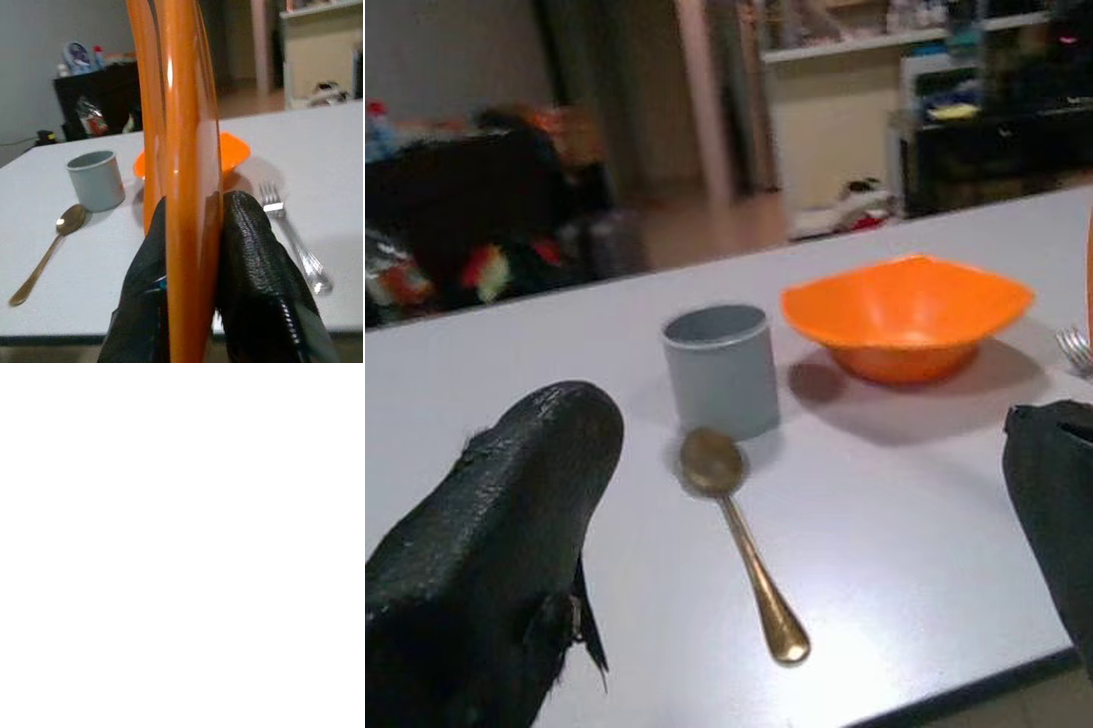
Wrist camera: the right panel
<question>Would the grey cup at x=719, y=370 go between two walls 100 millimetres apart?
a: Yes b: No</question>
<answer>a</answer>
<question>Give me the longest visible dimension of the grey cup at x=719, y=370.
a: 105 millimetres b: 66 millimetres</question>
<answer>a</answer>
<question>Find the depth of the grey cup at x=719, y=370.
a: 418 millimetres b: 120 millimetres c: 224 millimetres d: 64 millimetres</question>
<answer>a</answer>
